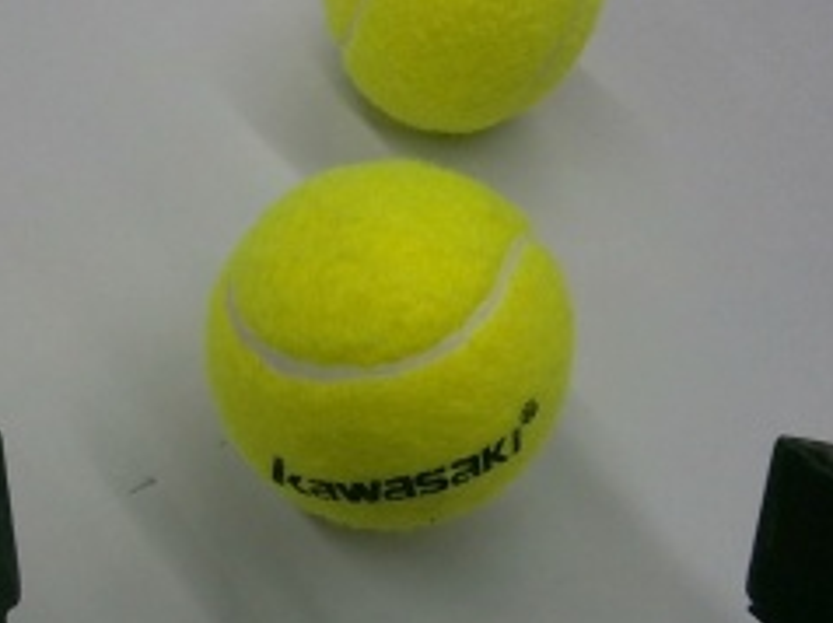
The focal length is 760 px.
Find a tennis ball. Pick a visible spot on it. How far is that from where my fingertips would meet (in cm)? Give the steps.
Where the fingertips would meet: pixel (377, 456), depth ≈ 11.2 cm
Tennis ball: pixel (386, 330), depth ≈ 11.0 cm
Ahead = object depth - fingertip depth = 11.0 - 11.2 = -0.2 cm
Right of the fingertips ≈ 0.1 cm
Down from the fingertips ≈ -1.8 cm
Straight-line distance = √(ahead² + right² + down²) = √((-0.2)² + 0.1² + (-1.8)²) = 1.8 cm
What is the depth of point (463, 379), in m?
0.112
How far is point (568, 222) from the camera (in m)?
0.206
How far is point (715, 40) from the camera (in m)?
0.245
